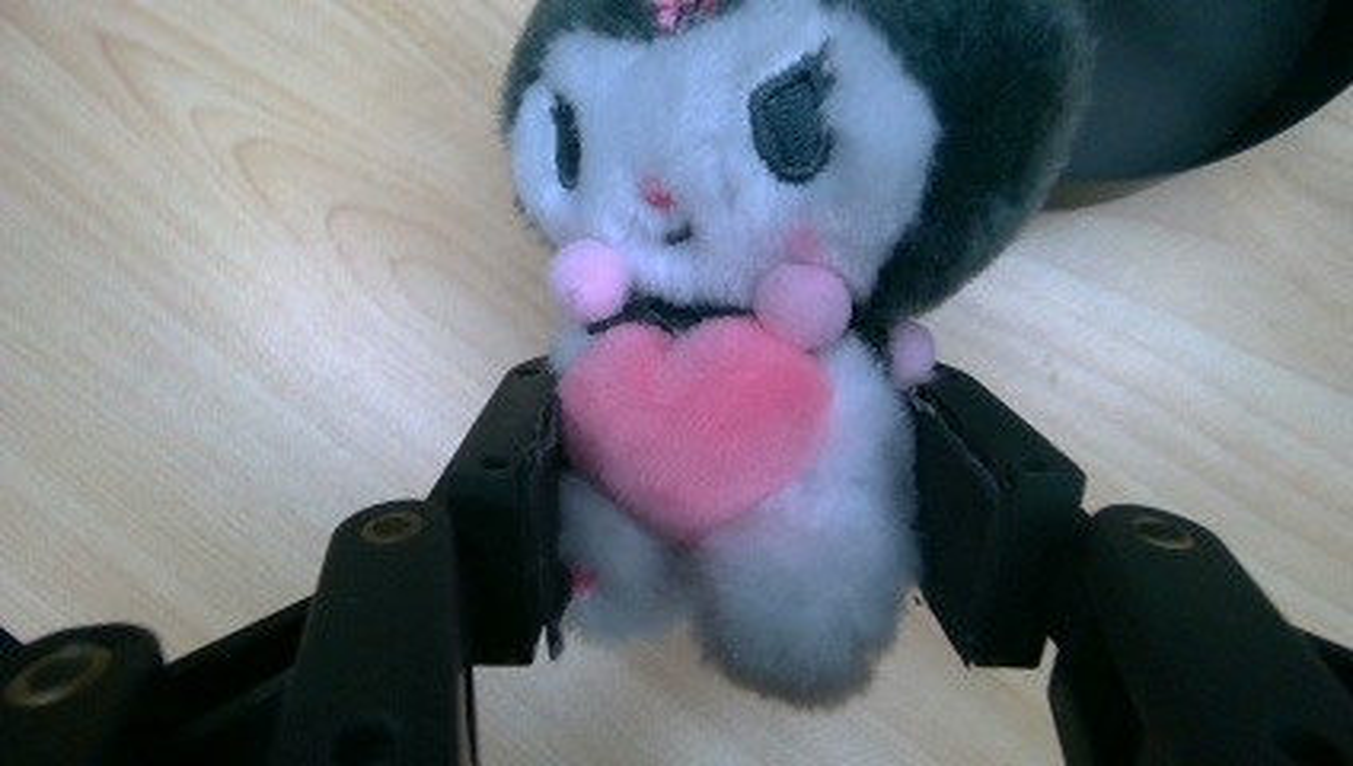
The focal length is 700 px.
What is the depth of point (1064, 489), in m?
0.070
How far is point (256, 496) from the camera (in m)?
0.179
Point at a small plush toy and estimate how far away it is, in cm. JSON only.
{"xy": [786, 154], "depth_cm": 6.9}
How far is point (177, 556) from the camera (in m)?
0.180
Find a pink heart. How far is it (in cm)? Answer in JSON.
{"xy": [697, 406], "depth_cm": 7.3}
